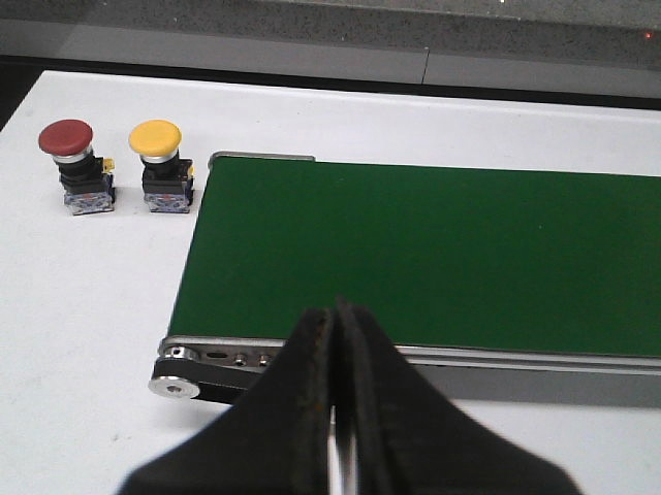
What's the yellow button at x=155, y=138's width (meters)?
0.038
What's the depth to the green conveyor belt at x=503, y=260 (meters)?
0.334
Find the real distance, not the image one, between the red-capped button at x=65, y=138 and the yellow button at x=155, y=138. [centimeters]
6.4
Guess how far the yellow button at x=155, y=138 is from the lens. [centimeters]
38.4
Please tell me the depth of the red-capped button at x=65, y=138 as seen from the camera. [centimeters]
37.7
